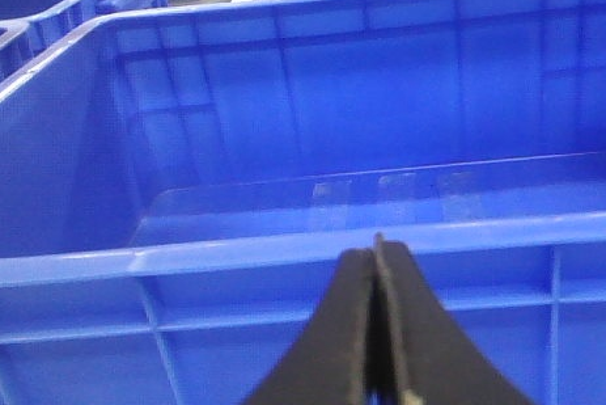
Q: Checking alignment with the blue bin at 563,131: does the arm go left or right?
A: right
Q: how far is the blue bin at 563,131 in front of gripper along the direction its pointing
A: approximately 15.2 in
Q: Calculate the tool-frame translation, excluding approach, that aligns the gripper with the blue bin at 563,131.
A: 6.4 in right and 4.8 in down
